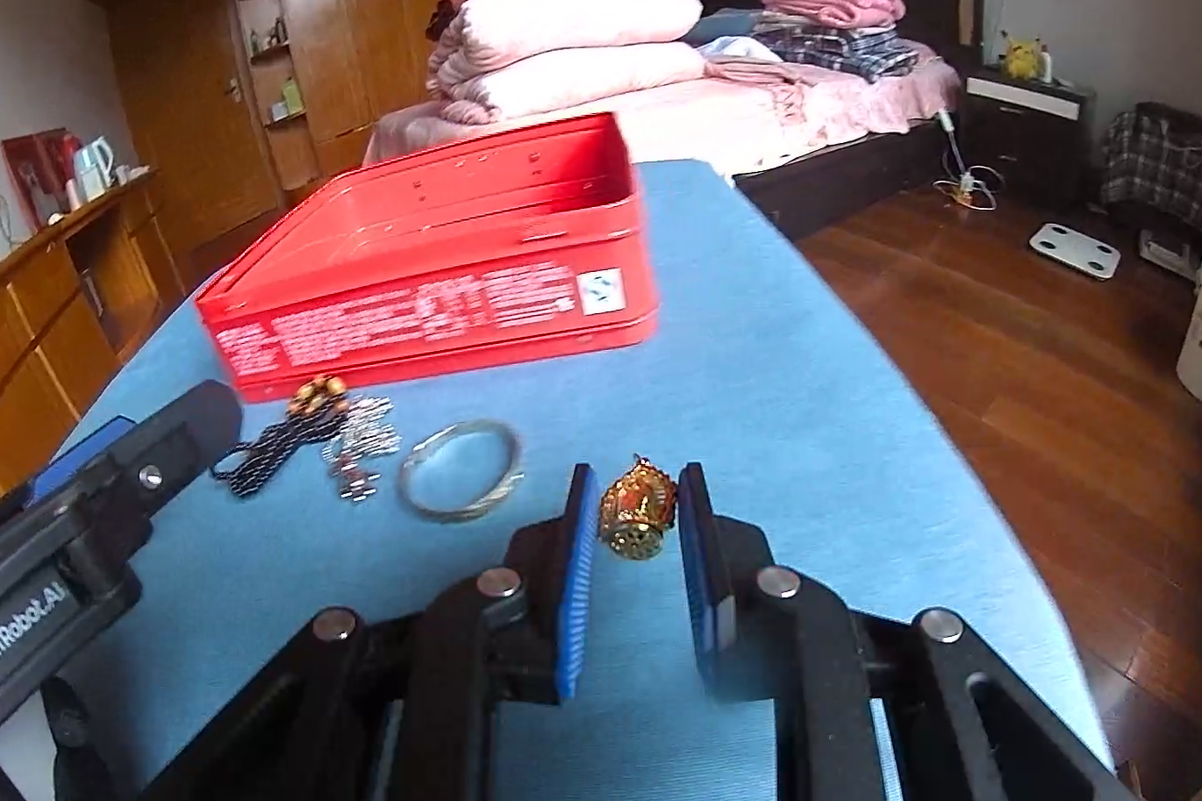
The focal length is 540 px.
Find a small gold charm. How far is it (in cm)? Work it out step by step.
Location: (638, 505)
Edge pixels: (611, 549), (667, 474)
Apparent span = √((667 - 611)² + (549 - 474)²) = 94 px
Physical span ≈ 2.2 cm
Distance from the camera = focal length · physical span / apparent span = 540 · 2.2 / 94 = 12.6 cm
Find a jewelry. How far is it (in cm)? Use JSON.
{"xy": [502, 431], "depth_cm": 20.6}
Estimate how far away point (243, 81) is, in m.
2.579
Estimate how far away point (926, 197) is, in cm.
168.9
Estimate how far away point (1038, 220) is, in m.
1.461
